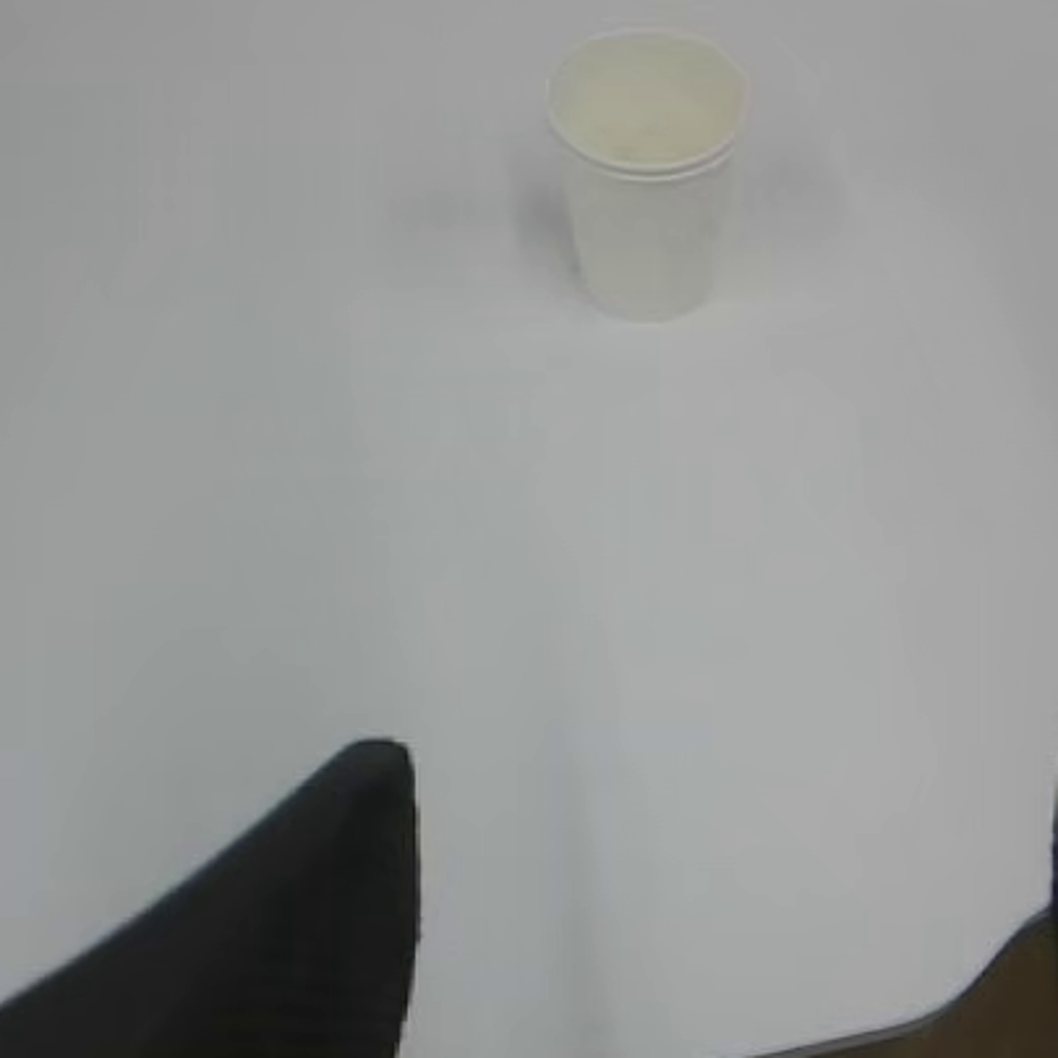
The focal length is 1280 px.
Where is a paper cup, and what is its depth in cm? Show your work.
Pixel: (646, 103)
Endpoints: (646, 32), (646, 320)
Size in pixels = 320 - 32 = 288 px
Physical size ≈ 10.4 cm
Depth = focal length · physical size / size in pixels = 1280 · 10.4 / 288 = 46.2 cm
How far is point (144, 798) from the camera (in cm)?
38.8
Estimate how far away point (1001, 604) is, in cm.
43.6
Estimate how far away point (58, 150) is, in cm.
54.2
